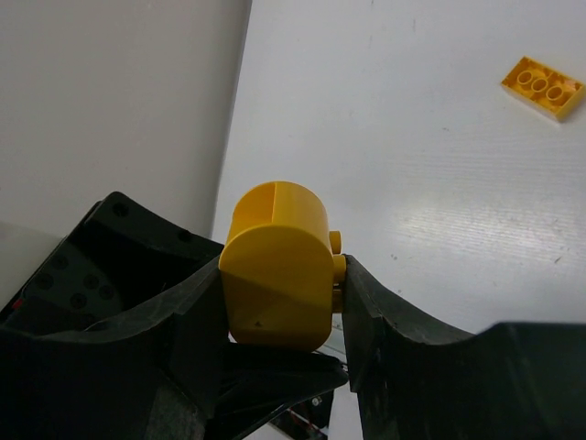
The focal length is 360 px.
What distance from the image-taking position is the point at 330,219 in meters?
0.505

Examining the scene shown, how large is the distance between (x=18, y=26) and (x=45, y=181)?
0.227 metres

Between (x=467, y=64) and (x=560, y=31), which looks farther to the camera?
(x=467, y=64)

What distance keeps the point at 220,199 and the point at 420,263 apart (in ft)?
1.391

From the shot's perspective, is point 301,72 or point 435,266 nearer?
point 435,266

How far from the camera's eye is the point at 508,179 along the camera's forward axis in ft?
1.174

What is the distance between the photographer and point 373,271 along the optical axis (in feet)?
1.474

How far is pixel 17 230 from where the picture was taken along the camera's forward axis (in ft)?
1.780

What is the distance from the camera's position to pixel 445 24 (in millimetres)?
425

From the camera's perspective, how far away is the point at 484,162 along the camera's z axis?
37.5cm

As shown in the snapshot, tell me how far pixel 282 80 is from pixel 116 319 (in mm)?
596

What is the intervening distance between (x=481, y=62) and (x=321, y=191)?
25.1 centimetres

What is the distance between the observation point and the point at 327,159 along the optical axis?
20.64 inches

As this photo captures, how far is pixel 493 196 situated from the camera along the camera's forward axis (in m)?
0.365

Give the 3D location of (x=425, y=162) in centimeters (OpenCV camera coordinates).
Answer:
(14.6, -6.4, 42.1)

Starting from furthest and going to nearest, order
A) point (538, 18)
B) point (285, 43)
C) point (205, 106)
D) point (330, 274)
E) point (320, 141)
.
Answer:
point (205, 106), point (285, 43), point (320, 141), point (538, 18), point (330, 274)

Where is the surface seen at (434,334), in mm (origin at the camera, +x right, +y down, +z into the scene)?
(26, 23, 71)
